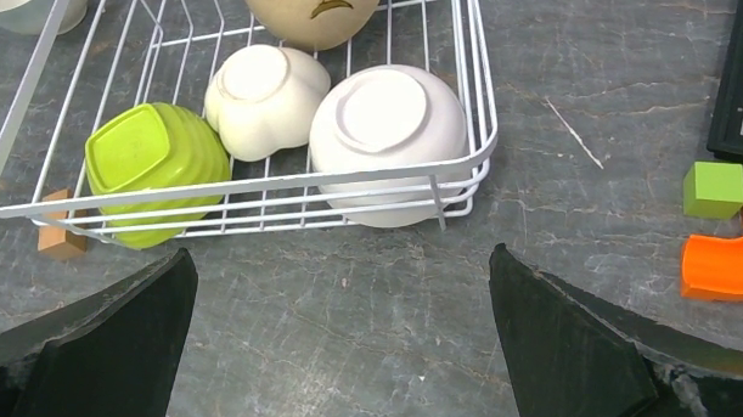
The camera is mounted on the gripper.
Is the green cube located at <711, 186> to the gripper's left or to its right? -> right
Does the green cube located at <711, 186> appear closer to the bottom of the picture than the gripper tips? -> no
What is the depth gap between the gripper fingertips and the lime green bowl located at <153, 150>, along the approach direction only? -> 0.170 meters
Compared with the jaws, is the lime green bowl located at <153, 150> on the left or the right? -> left
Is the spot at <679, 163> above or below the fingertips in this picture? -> above
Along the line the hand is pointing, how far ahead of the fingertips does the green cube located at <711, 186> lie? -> 0.113 meters
